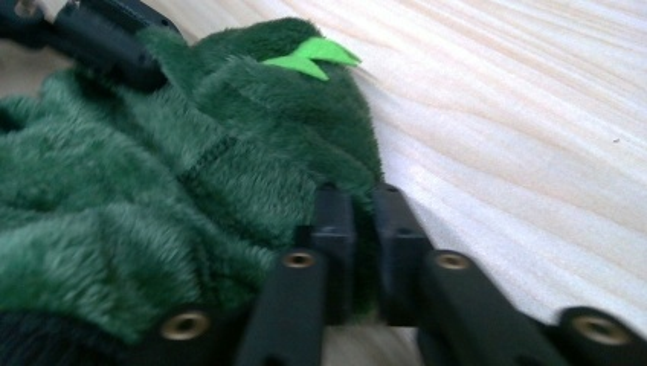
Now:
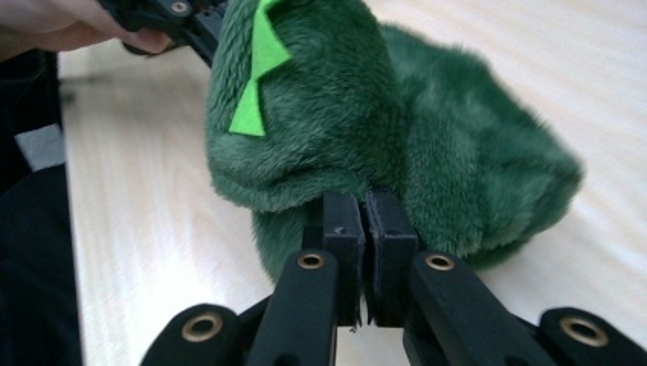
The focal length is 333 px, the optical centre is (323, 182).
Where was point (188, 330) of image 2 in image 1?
on the gripper
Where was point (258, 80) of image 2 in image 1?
moved
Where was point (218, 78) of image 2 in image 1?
moved
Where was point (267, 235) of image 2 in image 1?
moved
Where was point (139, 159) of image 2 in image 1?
out of view
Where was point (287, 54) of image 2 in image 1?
moved
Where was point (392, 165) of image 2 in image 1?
moved
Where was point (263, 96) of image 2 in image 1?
moved
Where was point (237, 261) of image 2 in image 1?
out of view
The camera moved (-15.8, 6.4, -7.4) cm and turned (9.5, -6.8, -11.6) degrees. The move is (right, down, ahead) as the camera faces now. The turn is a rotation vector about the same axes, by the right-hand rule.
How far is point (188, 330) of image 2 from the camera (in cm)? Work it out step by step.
Same point in image 1: it moves with the camera, so can't triangulate
Depth: about 5.5 cm
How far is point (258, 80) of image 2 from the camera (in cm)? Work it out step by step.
Same point in image 1: it moved, so can't triangulate
Depth: about 10.7 cm
